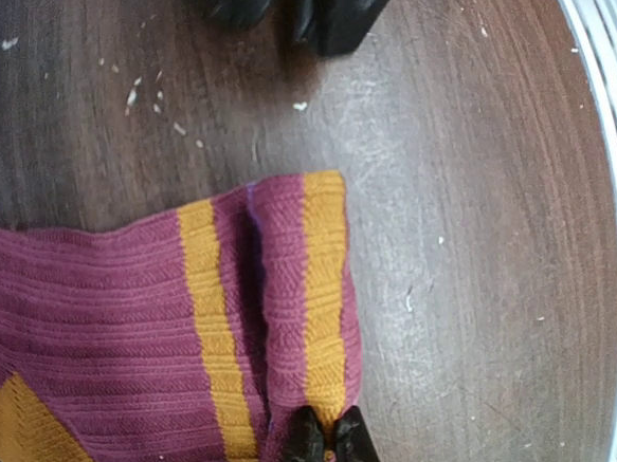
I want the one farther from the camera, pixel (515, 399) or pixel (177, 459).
pixel (515, 399)

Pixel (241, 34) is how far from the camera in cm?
9.7 cm

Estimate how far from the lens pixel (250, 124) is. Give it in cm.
9.8 cm

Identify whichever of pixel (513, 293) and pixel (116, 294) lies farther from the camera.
pixel (513, 293)

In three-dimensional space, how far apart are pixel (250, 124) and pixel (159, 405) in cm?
8.3 cm

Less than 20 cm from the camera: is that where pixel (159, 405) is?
yes

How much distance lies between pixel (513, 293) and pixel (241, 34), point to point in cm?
13.1 cm

